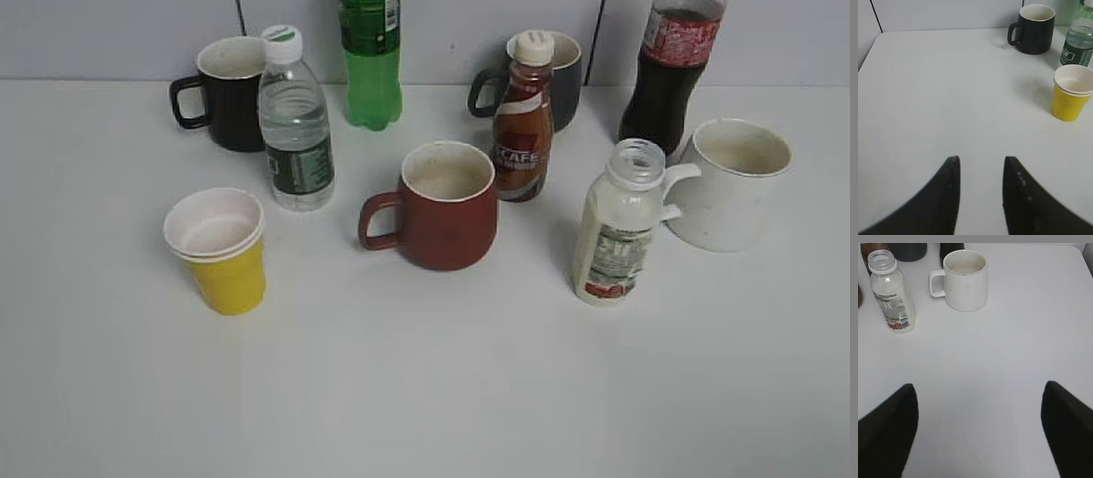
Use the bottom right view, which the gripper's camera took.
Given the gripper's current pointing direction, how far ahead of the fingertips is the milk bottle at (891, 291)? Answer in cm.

About 27.5 cm

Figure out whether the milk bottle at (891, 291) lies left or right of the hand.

Left

